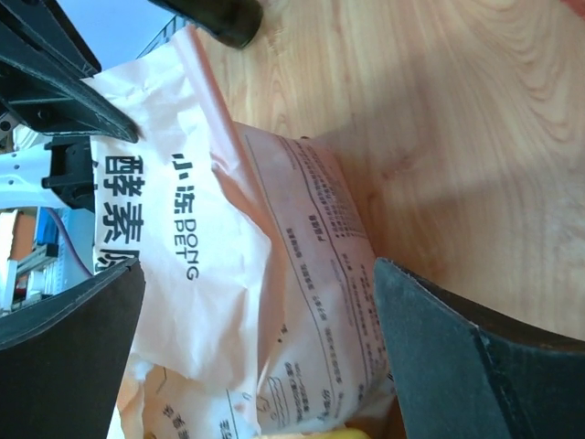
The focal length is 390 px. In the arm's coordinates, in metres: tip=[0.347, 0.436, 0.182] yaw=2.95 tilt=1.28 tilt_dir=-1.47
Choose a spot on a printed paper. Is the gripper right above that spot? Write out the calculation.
Printed paper: at (240, 274)
Spot straight below the gripper: (426, 293)
Error right in the image: about -0.023 m
Error up in the image: about 0.001 m
Image right, in the arm's axes = (cos(yaw), sin(yaw)) = (cos(2.95), sin(2.95)) = (-0.982, 0.190)
Image up, in the arm's axes = (-sin(yaw), cos(yaw)) = (-0.190, -0.982)
Move = error right * image right + error up * image up = -0.023 * (-0.982, 0.190) + 0.001 * (-0.190, -0.982) = (0.022, -0.005) m
Target = tip + move = (0.347, 0.436) + (0.022, -0.005) = (0.369, 0.431) m
Length of the move = sqrt(0.022^2 + (-0.005)^2) = 0.023 m
Lined up (within 0.02 m)? 0.023 >= 0.02, so no
